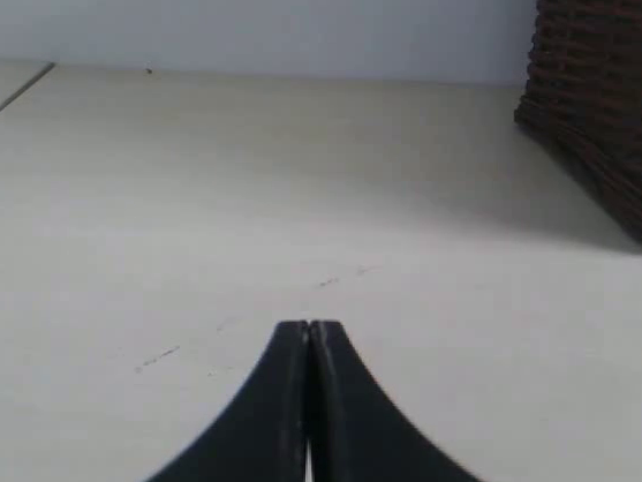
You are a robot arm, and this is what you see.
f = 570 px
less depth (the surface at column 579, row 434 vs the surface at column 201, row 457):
the surface at column 201, row 457
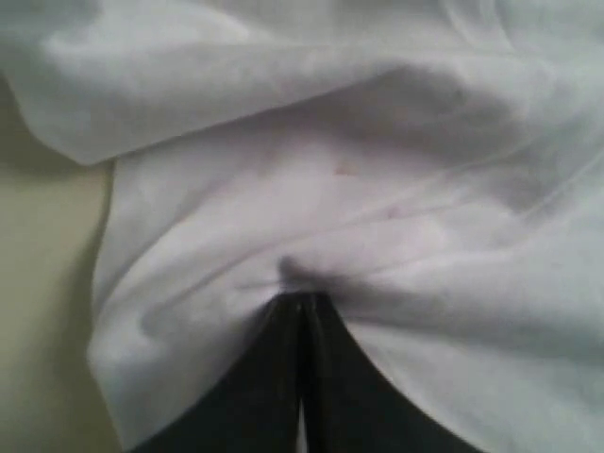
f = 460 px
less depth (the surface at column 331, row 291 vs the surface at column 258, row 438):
the surface at column 258, row 438
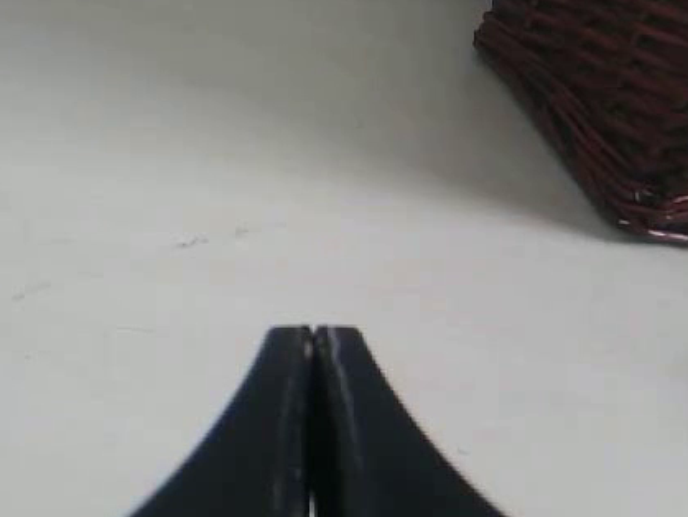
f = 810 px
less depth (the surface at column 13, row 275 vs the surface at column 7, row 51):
the surface at column 13, row 275
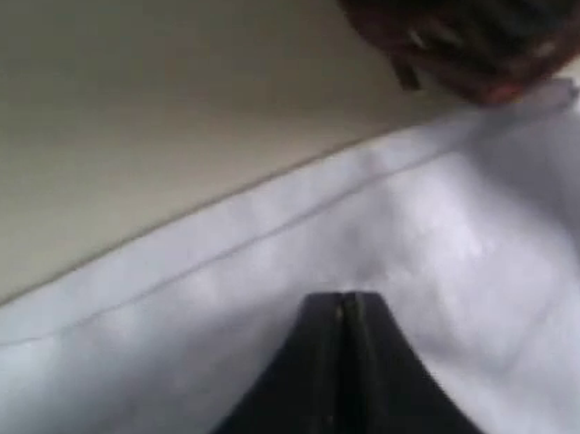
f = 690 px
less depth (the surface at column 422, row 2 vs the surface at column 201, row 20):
the surface at column 422, row 2
